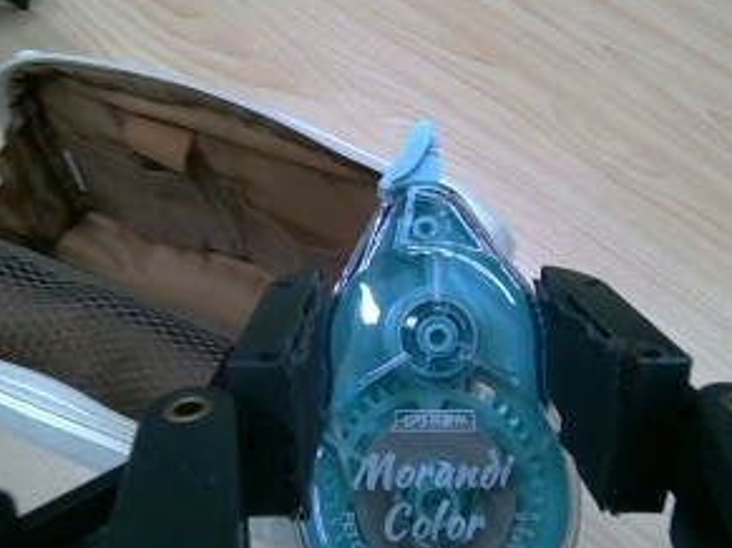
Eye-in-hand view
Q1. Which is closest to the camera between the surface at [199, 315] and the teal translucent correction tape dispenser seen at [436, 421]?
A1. teal translucent correction tape dispenser seen at [436, 421]

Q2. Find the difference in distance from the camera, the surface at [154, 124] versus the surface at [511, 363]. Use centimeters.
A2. 11.8

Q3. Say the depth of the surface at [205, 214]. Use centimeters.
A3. 23.7

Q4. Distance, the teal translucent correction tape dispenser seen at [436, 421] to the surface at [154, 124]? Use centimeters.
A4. 16.7

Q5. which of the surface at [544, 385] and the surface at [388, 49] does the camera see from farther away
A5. surface at [388, 49]

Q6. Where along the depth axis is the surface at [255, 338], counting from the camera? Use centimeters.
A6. 7.4

